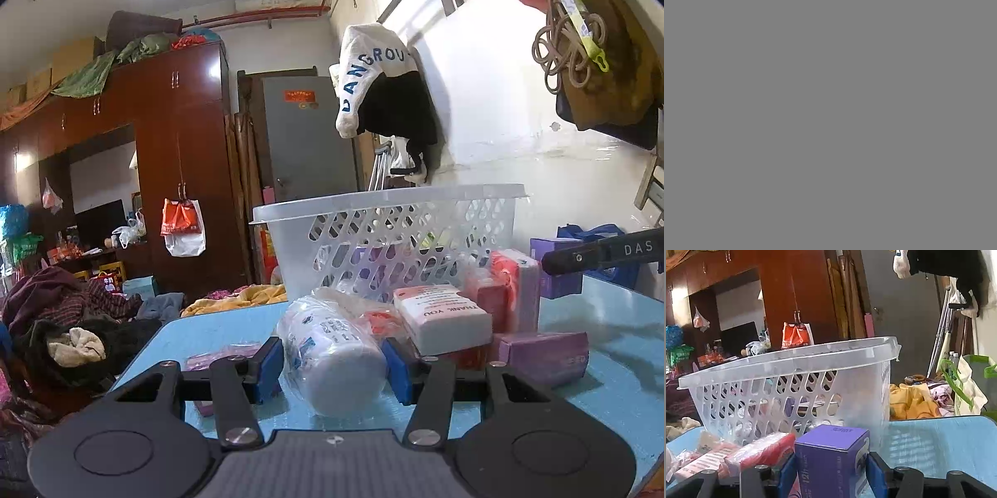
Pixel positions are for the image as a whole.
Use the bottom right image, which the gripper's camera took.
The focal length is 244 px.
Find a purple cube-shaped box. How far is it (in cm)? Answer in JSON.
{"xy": [833, 462], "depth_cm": 11.9}
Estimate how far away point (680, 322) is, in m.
2.850
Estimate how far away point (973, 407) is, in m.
0.623
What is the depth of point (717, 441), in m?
0.280
